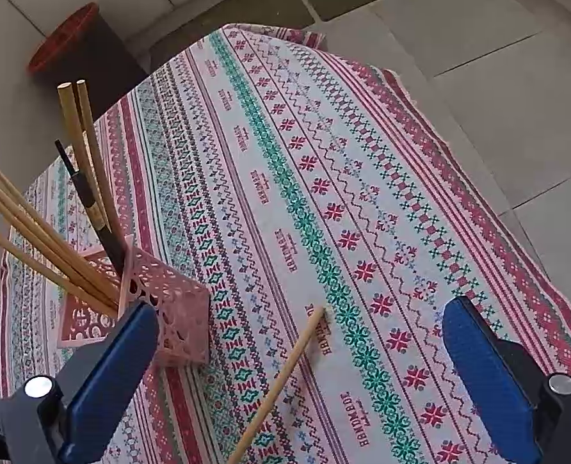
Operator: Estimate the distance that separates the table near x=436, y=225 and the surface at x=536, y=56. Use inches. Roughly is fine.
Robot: Around 22 in.
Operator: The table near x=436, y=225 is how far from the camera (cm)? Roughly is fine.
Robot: Around 27 cm.
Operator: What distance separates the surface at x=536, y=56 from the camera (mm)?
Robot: Around 559 mm.
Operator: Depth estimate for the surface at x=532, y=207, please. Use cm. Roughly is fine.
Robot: Around 48 cm.
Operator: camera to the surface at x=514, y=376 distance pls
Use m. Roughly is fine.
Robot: Around 0.07 m.
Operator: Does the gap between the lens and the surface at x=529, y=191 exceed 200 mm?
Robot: Yes.
